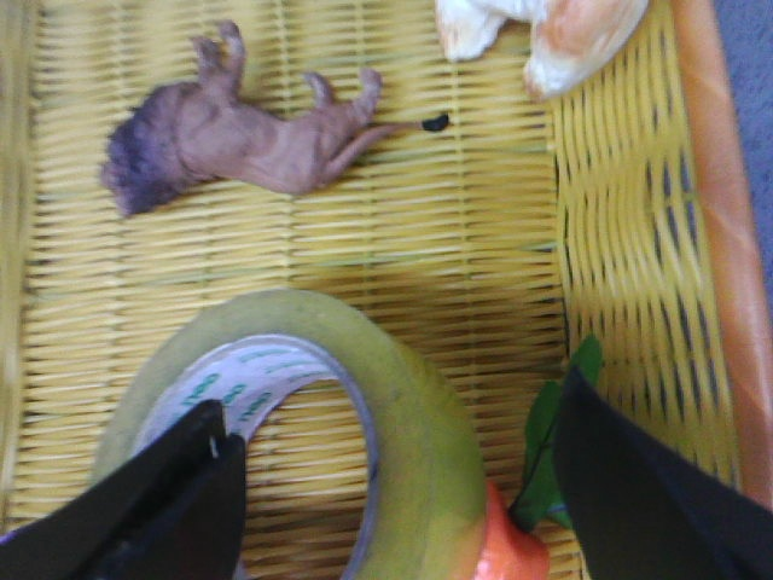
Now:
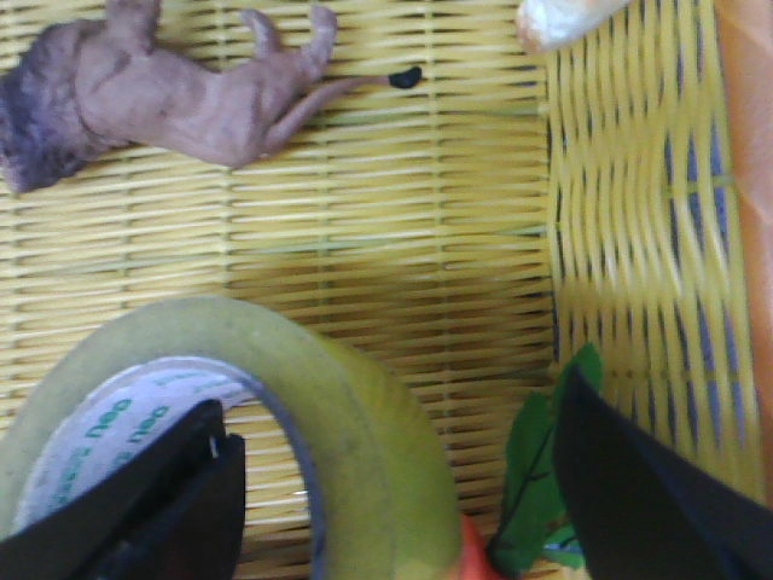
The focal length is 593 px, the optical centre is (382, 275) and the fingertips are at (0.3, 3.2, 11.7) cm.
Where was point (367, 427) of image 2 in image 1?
[409, 380]
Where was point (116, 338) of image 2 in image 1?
[210, 323]
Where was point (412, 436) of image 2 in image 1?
[445, 394]
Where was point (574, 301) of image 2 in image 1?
[581, 305]
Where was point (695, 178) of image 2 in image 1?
[669, 195]
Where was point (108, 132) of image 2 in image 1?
[200, 168]
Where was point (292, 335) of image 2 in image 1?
[350, 315]
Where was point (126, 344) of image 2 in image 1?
[218, 328]
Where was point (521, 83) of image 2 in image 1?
[532, 126]
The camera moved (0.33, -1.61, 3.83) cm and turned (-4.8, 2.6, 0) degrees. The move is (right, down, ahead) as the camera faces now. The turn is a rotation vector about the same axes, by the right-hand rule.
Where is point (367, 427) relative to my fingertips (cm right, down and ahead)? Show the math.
In image 1: (409, 380)
Lens distortion: small
Without the rotation = (409, 380) rotated by (4.8, -2.6, 0) degrees = (382, 329)
Parallax in y = 329 − 427 = -98 px
Pixels from centre = 329 − 275 = 54 px
Depth = (focal length × move down − pixels from centre × move ahead) / parallax = (593 × (-1.61) − 54 × 3.83) / (-98) = (-954.73 − 206.82) / (-98) = -1161.55 / (-98) = 11.9 cm
Right of the camera = (x − centre x) × depth / focal length = (367 − 382) × 11.9 / 593 = -0.3 cm
Down from the camera = (y − centre y) × depth / focal length = (427 − 275) × 11.9 / 593 = 3.1 cm
Offset = (right, down, depth) − fingertips = (-0.3, 3.1, 11.9) − (0.3, 3.2, 11.7) = (-0.6, -0.1, 0.2) cm
Is that point where the fingertips would close? yes
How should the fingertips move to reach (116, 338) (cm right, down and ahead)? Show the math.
In image 1: (210, 323)
Lens distortion: small
Without the rotation = (210, 323) rotated by (4.8, -2.6, 0) degrees = (181, 274)
Parallax in x = 181 − 116 = 65 px
Pixels from centre = 181 − 382 = -201 px
Depth = (focal length × move right − pixels from centre × move ahead) / parallax = (593 × 0.33 − (-201) × 3.83) / 65 = (195.69 − (-769.83)) / 65 = 965.52 / 65 = 14.9 cm
Right of the camera = (x − centre x) × depth / focal length = (116 − 382) × 14.9 / 593 = -6.7 cm
Down from the camera = (y − centre y) × depth / focal length = (338 − 275) × 14.9 / 593 = 1.6 cm
Offset = (right, down, depth) − fingertips = (-6.7, 1.6, 14.9) − (0.3, 3.2, 11.7) = (-7.0, -1.6, 3.2) cm
Is that point where the fingertips would close? no
